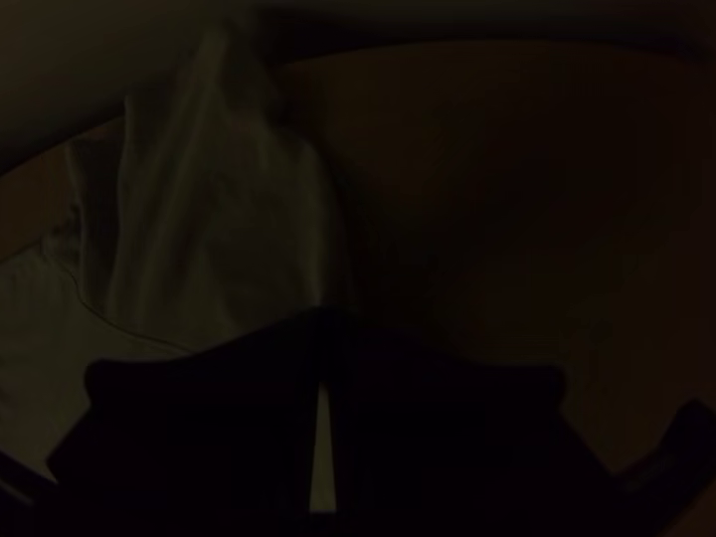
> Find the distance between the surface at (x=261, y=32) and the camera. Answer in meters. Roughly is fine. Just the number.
0.15
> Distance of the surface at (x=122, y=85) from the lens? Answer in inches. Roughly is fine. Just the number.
6
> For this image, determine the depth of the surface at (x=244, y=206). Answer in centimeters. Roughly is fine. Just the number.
12
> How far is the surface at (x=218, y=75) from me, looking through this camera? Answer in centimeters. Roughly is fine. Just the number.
11
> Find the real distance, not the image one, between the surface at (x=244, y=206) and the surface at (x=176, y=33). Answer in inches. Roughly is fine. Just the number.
5
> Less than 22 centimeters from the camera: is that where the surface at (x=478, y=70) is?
Yes.
